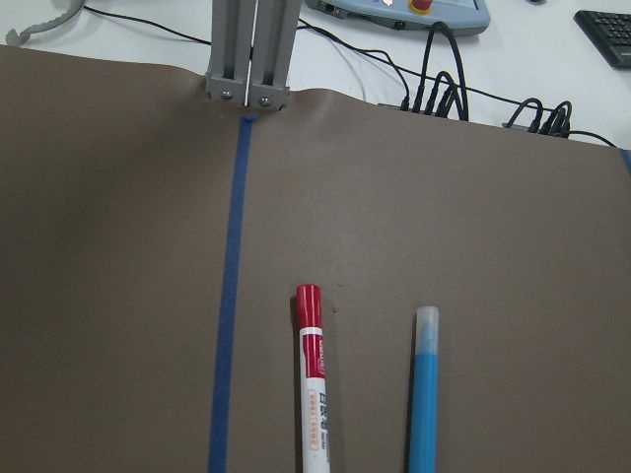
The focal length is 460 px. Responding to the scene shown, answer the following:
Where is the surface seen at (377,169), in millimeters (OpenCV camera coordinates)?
(54, -60, 401)

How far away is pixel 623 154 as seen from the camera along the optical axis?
1.610 ft

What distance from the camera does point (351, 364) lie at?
306mm

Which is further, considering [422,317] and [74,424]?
[422,317]

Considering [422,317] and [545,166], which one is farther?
[545,166]

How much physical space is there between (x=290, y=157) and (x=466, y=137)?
0.183 m

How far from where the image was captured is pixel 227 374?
28.5cm

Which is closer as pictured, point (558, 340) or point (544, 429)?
point (544, 429)

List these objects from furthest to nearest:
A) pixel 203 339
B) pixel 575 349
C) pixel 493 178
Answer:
1. pixel 493 178
2. pixel 575 349
3. pixel 203 339

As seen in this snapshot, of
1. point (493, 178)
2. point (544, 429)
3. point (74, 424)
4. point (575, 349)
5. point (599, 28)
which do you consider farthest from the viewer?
point (599, 28)

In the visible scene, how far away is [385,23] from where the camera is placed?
69.1 cm

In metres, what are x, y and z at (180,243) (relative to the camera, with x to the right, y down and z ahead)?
(-0.095, 0.004, 0.324)

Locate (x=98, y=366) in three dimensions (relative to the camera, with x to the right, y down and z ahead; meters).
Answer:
(-0.129, 0.076, 0.271)

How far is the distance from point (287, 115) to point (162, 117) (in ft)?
0.347

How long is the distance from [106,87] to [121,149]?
0.068m

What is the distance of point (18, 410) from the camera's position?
0.251 metres

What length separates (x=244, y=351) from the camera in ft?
0.966

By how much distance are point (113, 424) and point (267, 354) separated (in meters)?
0.096

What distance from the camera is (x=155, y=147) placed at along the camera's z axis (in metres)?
0.360

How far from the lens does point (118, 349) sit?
0.278m

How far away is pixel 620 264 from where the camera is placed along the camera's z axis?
40.7 centimetres

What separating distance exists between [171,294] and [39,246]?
0.298ft

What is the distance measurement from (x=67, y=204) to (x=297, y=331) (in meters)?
0.183
